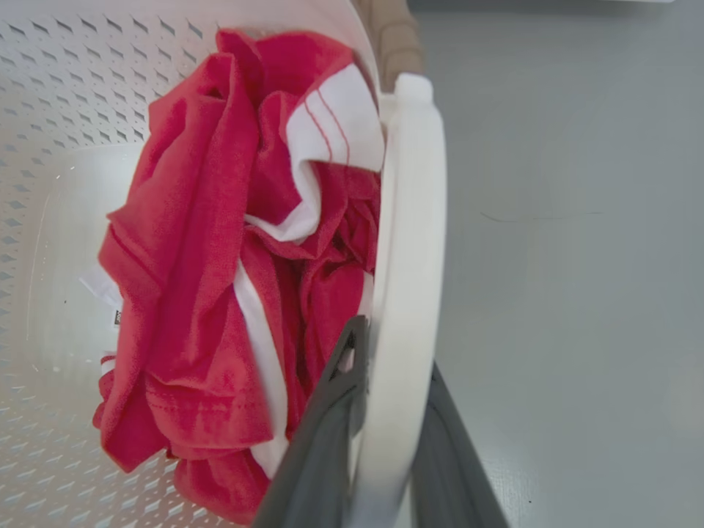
What's the straight distance from the surface at x=518, y=115 over to the surface at x=24, y=345 in mm?
Answer: 331
Tell me: the surface at x=329, y=254 or the surface at x=518, y=115, which is nearer the camera?
Answer: surface at x=329, y=254
please estimate depth for the surface at x=225, y=474
Use mm.
Answer: 123
What's the z-distance of the surface at x=64, y=138 from the camera in mm?
Answer: 208
What's the camera depth reading for the surface at x=127, y=444 in mm?
Answer: 130
Let me know the depth of the surface at x=613, y=461. Use mm.
Answer: 182
